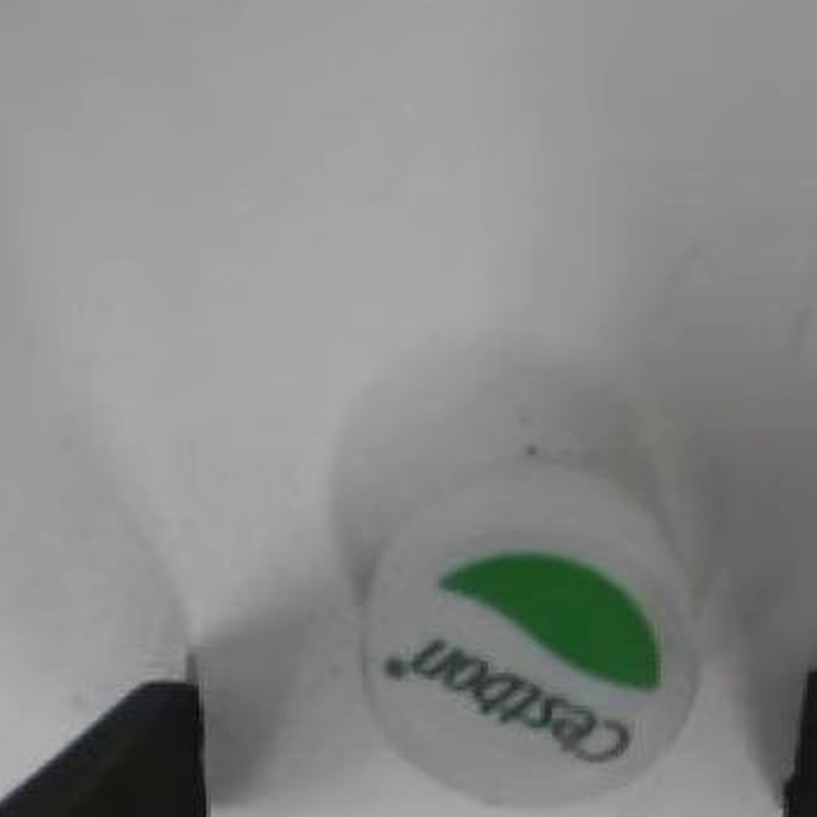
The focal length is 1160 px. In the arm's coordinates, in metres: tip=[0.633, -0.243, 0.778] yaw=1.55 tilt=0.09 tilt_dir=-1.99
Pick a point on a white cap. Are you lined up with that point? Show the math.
White cap: pixel (529, 633)
Where the gripper would land: (509, 768)
Offset right in the picture ≈ 0.002 m
Offset up in the picture ≈ 0.027 m
Picture right, in the arm's axes = (cos(yaw), sin(yaw)) = (cos(1.55), sin(1.55)) = (0.021, 1.000)
Picture up, in the arm's axes = (-sin(yaw), cos(yaw)) = (-1.000, 0.021)
Move = offset right · picture right + offset up · picture up = 0.002 · (0.021, 1.000) + 0.027 · (-1.000, 0.021) = (-0.027, 0.003) m
Target = tip + move = (0.633, -0.243) + (-0.027, 0.003) = (0.606, -0.240) m
Distance to move = √((-0.027)² + 0.003²) = 0.027 m
Lined up (within 0.02 m)? 0.027 ≥ 0.02, so no
